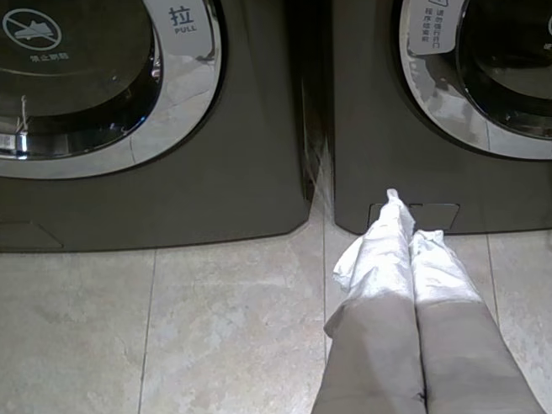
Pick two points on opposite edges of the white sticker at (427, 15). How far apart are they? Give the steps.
Physical size ≈ 5.4 cm
Endpoints: (409, 12), (457, 22)
Size in pixels = sqrt((457 - 409)^2 + (22 - 12)^2) = 49 px
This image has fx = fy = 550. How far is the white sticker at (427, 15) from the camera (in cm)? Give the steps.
Distance from the camera = focal length * physical size / size in pixels = 550 * 5.4 / 49 = 60.6 cm
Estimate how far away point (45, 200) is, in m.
0.894
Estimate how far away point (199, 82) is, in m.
0.669
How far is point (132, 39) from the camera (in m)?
0.609
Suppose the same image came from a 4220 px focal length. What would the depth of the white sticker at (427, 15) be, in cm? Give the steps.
Distance from the camera = focal length * physical size / size in pixels = 4220 * 5.4 / 49 = 465.1 cm
